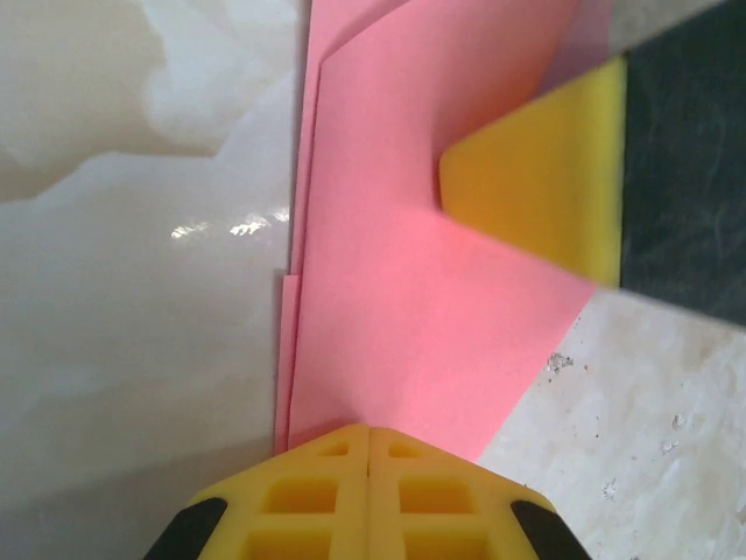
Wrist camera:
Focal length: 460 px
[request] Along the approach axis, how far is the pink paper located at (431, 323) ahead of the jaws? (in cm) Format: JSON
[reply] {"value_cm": 1.9}
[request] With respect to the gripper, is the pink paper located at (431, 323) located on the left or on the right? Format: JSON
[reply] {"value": "right"}
